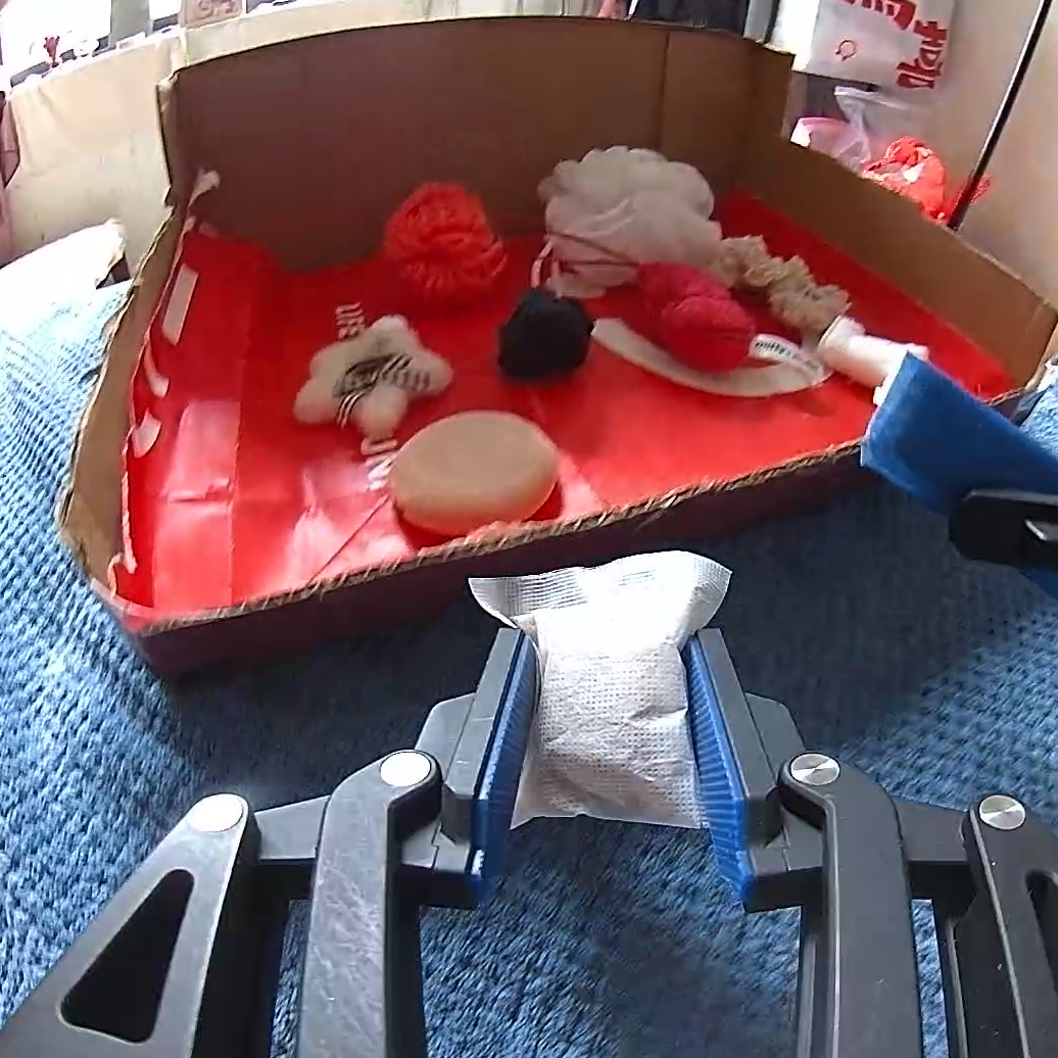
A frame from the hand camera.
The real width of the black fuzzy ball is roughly 3 centimeters.
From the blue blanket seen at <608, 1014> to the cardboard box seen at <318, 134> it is 38 centimeters.
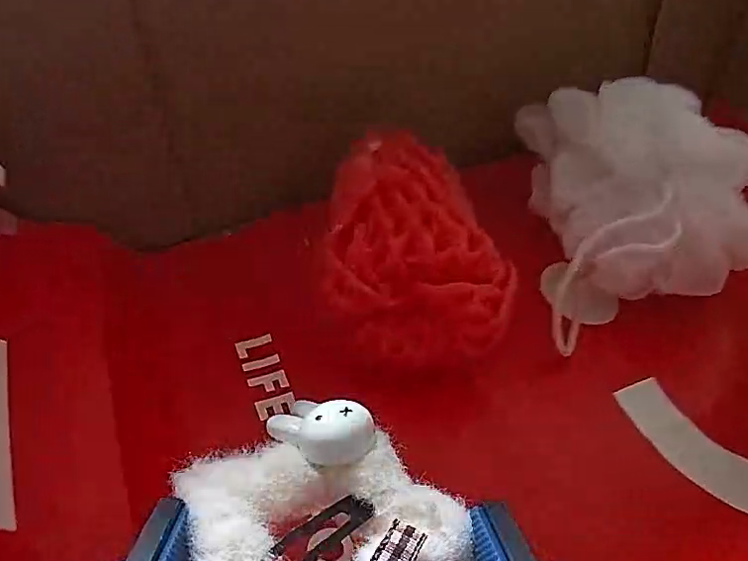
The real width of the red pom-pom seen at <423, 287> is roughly 5 centimeters.
